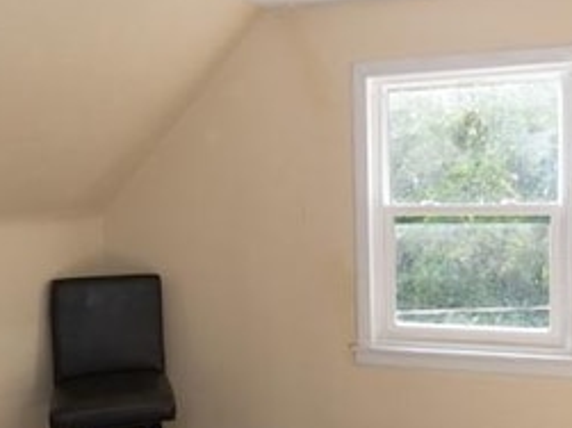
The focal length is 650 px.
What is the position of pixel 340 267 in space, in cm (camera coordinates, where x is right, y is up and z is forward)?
(24, -22, 266)

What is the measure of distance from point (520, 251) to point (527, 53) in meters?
0.74

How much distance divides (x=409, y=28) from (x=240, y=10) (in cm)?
66

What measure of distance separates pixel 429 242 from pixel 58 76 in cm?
145

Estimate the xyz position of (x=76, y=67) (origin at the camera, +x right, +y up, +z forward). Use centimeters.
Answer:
(-66, 47, 230)

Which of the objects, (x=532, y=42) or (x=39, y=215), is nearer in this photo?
(x=532, y=42)

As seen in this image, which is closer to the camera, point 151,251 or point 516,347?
point 516,347

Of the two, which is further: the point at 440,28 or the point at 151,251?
the point at 151,251

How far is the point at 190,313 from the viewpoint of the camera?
299 cm

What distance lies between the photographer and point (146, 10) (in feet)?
7.52

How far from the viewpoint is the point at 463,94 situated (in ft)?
8.26

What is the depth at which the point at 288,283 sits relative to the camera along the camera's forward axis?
2.77m

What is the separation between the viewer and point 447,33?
245 centimetres

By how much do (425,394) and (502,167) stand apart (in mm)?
953

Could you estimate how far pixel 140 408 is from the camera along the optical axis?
8.04ft

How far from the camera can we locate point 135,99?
2.64 metres

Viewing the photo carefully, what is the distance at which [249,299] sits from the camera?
2.85 m

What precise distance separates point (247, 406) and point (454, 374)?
94 centimetres

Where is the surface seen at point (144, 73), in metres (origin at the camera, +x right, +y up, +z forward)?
(-0.49, 0.50, 2.55)

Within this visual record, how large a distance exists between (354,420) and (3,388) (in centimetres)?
138

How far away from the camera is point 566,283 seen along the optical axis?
2322mm
